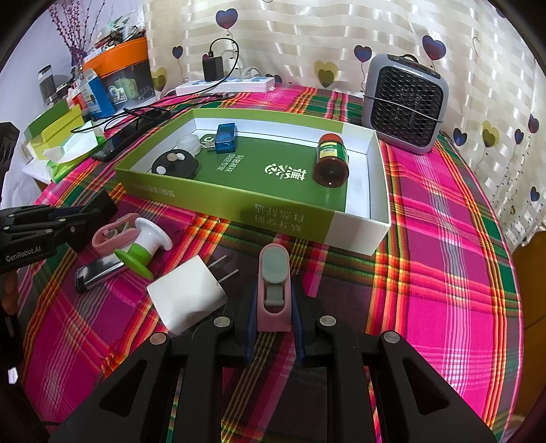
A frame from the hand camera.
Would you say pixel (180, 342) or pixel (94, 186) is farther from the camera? pixel (94, 186)
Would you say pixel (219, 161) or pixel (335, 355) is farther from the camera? pixel (219, 161)
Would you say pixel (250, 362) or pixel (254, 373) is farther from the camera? pixel (254, 373)
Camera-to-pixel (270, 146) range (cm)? about 22.7 cm
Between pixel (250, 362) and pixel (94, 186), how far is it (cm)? about 28.5 cm
